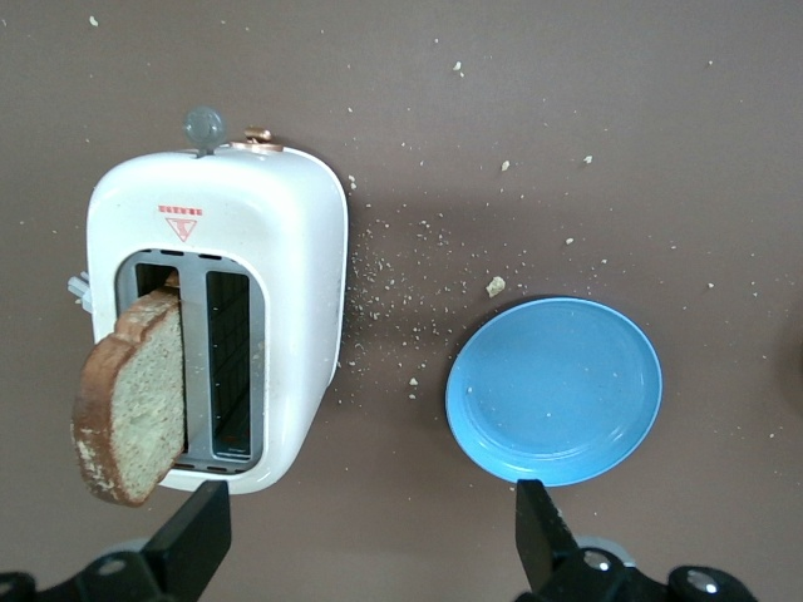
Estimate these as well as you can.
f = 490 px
Q: Where along the depth axis is the blue plate at pixel 555,390, counting from the camera? Measure in cm. Answer in a sentence.
A: That's 46.8 cm.
Q: Which way should the end effector shift to line up with the blue plate at pixel 555,390, left or right? Tell me briefly.
A: Going by the photo, right.
